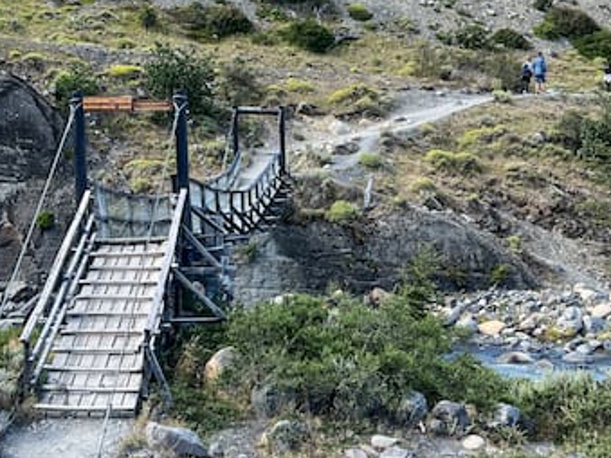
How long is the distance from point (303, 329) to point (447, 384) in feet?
6.37

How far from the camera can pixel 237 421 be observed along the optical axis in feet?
29.4

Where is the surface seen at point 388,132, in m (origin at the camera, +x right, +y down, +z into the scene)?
(2.41, -2.86, 23.39)

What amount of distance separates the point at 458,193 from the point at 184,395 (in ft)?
42.8

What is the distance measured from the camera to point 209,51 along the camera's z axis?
97.7ft

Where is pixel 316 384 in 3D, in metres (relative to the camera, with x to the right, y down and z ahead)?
(0.11, 1.78, 9.17)

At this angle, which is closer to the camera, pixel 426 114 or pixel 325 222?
pixel 325 222

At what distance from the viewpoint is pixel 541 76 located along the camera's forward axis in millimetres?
29911

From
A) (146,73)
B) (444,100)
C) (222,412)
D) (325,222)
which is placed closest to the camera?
(222,412)

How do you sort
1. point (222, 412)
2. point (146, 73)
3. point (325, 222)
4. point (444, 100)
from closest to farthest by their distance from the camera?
point (222, 412) < point (325, 222) < point (146, 73) < point (444, 100)

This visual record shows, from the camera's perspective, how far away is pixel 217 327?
1085 cm

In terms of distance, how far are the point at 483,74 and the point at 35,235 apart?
20.3 m

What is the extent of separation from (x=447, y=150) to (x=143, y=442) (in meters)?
16.8

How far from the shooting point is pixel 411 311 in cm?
1388

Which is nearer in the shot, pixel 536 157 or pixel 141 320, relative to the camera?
pixel 141 320

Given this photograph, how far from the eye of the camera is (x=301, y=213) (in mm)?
18145

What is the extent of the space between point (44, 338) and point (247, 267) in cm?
811

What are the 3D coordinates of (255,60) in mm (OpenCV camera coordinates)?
(-1933, -6369, 29550)

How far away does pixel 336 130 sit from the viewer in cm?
2396

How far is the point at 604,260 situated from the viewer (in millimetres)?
20229

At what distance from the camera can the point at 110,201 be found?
1176cm

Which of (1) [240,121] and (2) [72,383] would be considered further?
(1) [240,121]

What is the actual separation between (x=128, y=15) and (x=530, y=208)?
777 inches
